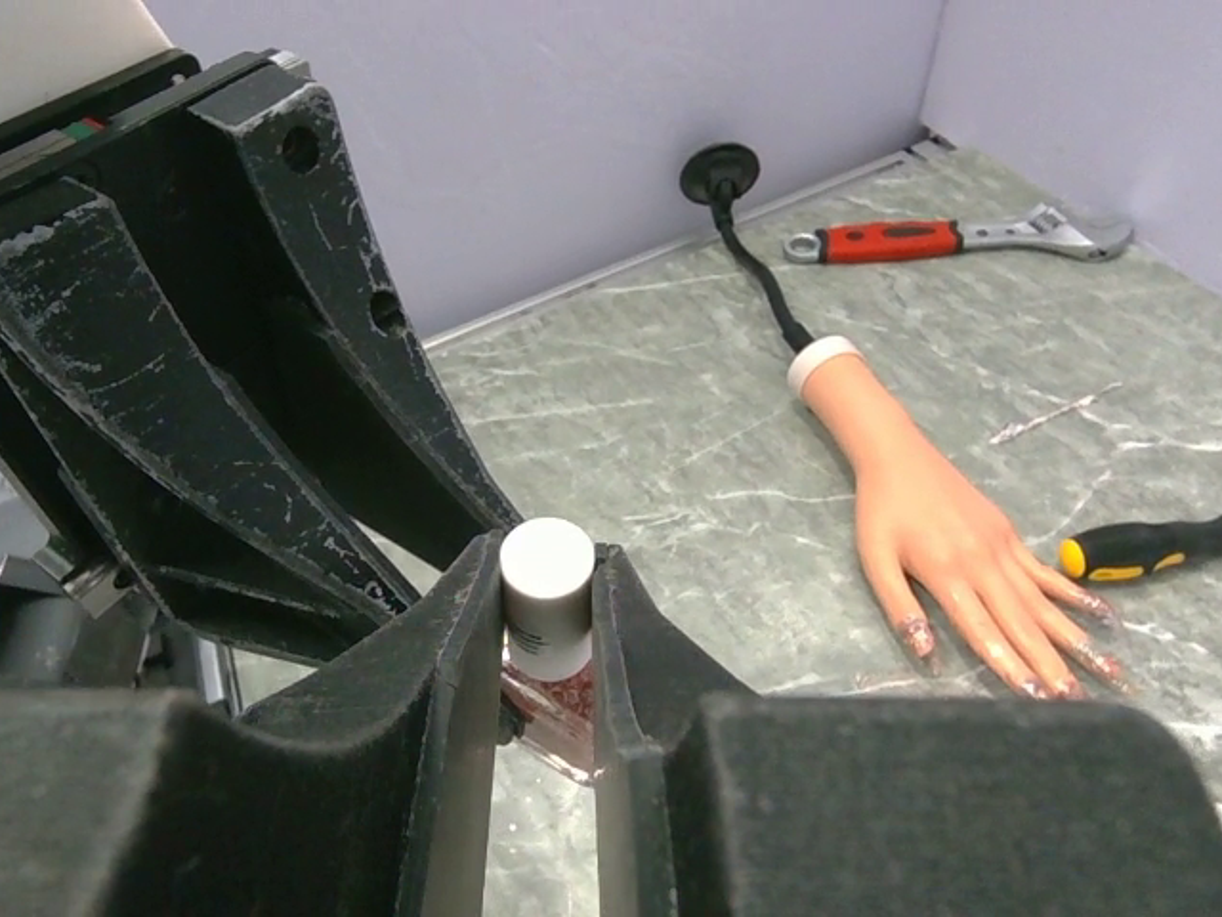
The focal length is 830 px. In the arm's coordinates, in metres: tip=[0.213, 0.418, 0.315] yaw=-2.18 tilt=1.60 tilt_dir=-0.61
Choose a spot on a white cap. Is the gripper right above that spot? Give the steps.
White cap: at (547, 549)
Where the gripper would land: (550, 558)
Gap right in the image ≈ 0.002 m
Gap up in the image ≈ -0.007 m
Image right, in the arm's axes = (cos(yaw), sin(yaw)) = (cos(-2.18), sin(-2.18)) = (-0.572, -0.820)
Image up, in the arm's axes = (-sin(yaw), cos(yaw)) = (0.820, -0.572)
Move = gap right · image right + gap up · image up = 0.002 · (-0.572, -0.820) + (-0.007) · (0.820, -0.572) = (-0.007, 0.002) m
New position = tip + move = (0.213, 0.418) + (-0.007, 0.002) = (0.206, 0.420) m
Distance to move = √((-0.007)² + 0.002²) = 0.007 m
Lined up (within 0.02 m)? 0.007 < 0.02, so yes
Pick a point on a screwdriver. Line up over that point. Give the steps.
Screwdriver: at (1116, 553)
Where the gripper would land: (550, 558)
Gap right in the image ≈ 0.251 m
Gap up in the image ≈ 0.169 m
Image right, in the arm's axes = (cos(yaw), sin(yaw)) = (cos(-2.18), sin(-2.18)) = (-0.572, -0.820)
Image up, in the arm's axes = (-sin(yaw), cos(yaw)) = (0.820, -0.572)
Move = gap right · image right + gap up · image up = 0.251 · (-0.572, -0.820) + 0.169 · (0.820, -0.572) = (-0.005, -0.302) m
New position = tip + move = (0.213, 0.418) + (-0.005, -0.302) = (0.208, 0.116) m
Distance to move = √((-0.005)² + (-0.302)²) = 0.302 m
Lined up before the move (within 0.02 m)? 0.302 ≥ 0.02, so no
